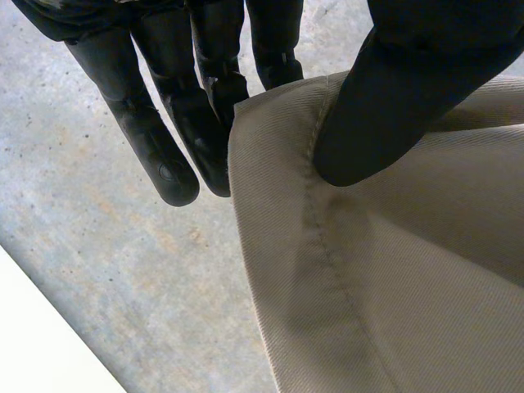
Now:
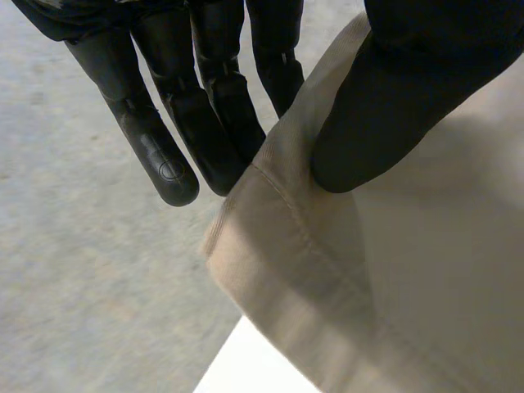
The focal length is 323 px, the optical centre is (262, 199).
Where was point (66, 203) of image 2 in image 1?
[238, 268]
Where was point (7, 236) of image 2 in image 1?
[203, 283]
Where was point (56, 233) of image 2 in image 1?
[229, 287]
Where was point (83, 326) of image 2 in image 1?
[235, 351]
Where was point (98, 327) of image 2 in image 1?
[243, 354]
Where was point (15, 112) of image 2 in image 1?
[219, 207]
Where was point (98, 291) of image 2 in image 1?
[247, 330]
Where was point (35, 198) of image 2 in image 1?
[221, 262]
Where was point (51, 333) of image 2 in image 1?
[216, 350]
